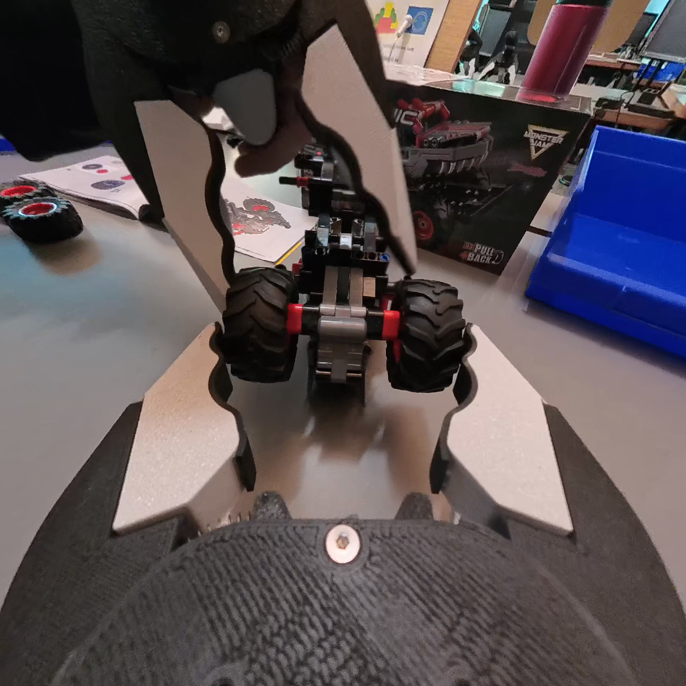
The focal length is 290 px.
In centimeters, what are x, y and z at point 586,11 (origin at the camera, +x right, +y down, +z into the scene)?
(26.5, -36.1, 31.3)

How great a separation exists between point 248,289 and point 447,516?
15.6cm

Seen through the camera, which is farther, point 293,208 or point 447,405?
point 293,208

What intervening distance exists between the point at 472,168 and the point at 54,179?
512 mm

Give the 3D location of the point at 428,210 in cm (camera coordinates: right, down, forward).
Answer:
(9.1, -14.1, 30.6)

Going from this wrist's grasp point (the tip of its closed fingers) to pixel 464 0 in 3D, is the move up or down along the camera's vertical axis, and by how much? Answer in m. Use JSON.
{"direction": "up", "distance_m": 0.351}

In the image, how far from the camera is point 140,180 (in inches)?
4.63

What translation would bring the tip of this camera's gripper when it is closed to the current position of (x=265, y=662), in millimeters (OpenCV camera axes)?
(-10, 57, -115)

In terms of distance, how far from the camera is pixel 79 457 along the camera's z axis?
0.536 feet

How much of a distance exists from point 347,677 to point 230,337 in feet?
0.34

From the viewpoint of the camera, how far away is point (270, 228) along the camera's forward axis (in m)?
0.34

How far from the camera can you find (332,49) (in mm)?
111

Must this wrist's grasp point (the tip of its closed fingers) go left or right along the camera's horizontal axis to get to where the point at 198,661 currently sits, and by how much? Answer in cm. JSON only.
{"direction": "left", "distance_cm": 1.9}

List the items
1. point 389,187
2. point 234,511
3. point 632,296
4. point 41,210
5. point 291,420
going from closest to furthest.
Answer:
point 389,187 → point 234,511 → point 291,420 → point 632,296 → point 41,210

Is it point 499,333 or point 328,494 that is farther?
point 499,333

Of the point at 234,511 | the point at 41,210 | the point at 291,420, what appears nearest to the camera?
the point at 234,511

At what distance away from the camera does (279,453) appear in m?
0.17

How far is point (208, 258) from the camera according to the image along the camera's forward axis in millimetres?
129

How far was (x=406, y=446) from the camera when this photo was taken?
181 millimetres

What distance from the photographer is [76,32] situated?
146 mm

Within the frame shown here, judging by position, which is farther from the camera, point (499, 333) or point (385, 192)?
point (499, 333)

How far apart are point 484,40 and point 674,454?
3.89 m

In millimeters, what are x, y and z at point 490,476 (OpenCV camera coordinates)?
(33, 30, 64)

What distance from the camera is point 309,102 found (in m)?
0.12

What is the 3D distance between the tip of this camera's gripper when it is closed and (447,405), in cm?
10.7

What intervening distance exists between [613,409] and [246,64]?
11.79 inches
